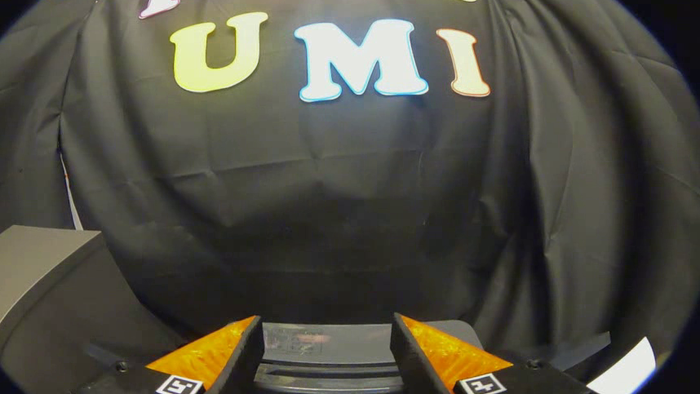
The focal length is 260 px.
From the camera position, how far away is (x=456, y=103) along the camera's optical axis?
0.722 meters

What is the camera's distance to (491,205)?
2.735 ft

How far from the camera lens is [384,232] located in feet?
2.578

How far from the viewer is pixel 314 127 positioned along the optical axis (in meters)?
0.690

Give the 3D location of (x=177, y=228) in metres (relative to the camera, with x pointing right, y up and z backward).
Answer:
(-0.544, -0.110, -0.697)

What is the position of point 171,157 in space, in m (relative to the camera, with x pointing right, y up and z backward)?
(-0.521, 0.144, -0.636)

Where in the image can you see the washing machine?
(325, 391)

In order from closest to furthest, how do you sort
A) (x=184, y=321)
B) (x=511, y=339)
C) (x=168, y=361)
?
1. (x=168, y=361)
2. (x=511, y=339)
3. (x=184, y=321)

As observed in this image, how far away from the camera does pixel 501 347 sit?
67.8 centimetres

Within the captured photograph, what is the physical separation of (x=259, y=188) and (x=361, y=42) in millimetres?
573

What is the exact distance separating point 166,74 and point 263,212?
1.954 ft

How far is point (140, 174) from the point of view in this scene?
617 millimetres

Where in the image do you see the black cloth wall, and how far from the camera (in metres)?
(325, 197), 0.733 metres

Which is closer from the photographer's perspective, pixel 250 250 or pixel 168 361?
pixel 168 361

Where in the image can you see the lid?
[312,344]

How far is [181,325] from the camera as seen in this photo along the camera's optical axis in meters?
0.773

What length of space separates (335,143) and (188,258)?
2.069 feet

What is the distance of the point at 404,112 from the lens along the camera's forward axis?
0.706 metres

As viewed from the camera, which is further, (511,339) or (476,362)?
(511,339)

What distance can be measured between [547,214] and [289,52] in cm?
90.3
